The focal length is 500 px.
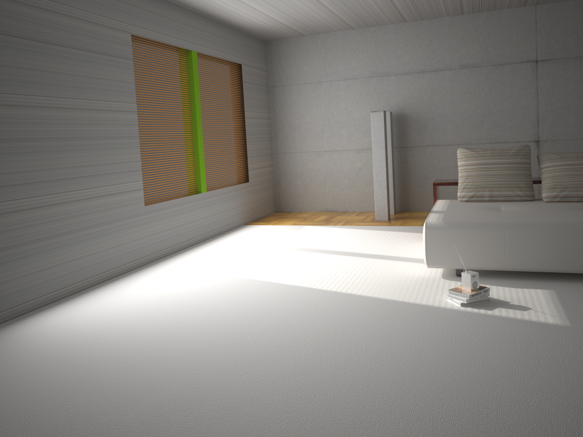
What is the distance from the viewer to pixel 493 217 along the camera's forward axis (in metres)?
4.60

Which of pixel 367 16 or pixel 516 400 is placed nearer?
pixel 516 400

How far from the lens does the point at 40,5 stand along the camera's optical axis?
4307mm

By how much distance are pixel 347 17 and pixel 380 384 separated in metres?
6.21

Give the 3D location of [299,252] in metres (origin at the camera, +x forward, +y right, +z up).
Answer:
(6.00, 0.09, -0.39)

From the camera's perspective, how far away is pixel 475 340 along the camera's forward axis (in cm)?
324

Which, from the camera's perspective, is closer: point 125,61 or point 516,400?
point 516,400

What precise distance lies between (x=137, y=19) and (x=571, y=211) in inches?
194

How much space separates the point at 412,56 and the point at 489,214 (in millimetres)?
4272

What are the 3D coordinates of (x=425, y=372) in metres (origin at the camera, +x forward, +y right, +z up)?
(2.86, 0.74, -0.85)

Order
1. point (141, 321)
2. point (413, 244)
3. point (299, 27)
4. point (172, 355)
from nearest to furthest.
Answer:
point (172, 355) → point (141, 321) → point (413, 244) → point (299, 27)

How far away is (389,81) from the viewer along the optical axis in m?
8.32

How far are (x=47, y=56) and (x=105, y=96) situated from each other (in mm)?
785

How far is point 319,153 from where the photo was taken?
8958 millimetres

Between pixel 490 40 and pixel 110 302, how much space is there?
6674 mm

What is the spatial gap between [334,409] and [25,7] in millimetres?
4022

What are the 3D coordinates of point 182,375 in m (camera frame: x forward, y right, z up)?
(3.00, -0.63, -0.91)

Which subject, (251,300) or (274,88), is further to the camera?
(274,88)

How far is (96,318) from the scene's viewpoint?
13.4ft

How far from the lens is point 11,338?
12.3 ft

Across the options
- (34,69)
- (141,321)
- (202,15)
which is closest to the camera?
(141,321)

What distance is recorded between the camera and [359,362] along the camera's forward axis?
304cm

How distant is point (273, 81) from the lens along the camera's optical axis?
9.02m
